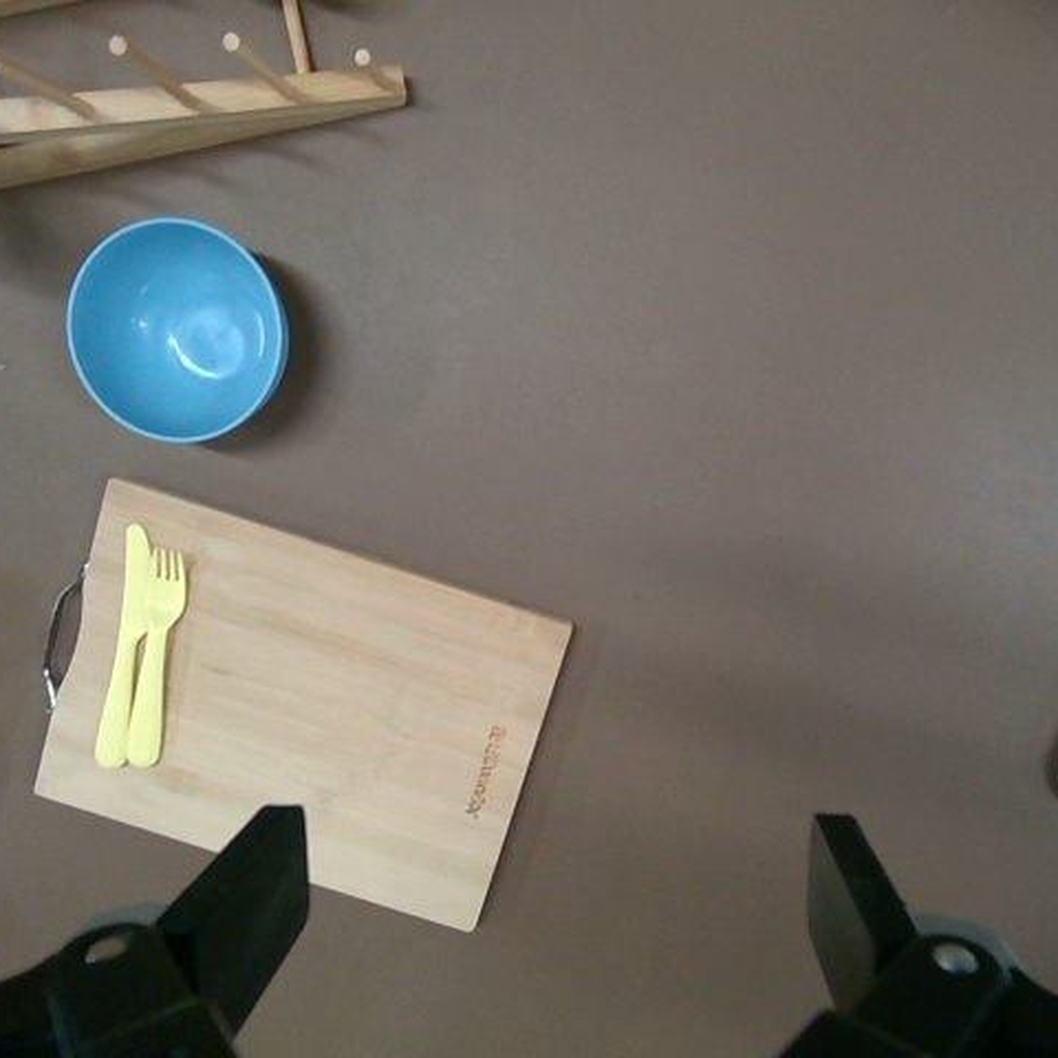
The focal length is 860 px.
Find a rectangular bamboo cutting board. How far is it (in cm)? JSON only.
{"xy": [342, 715], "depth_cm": 59.1}
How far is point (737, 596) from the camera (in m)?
0.591
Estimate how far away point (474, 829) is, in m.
0.601
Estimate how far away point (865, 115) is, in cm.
55.2
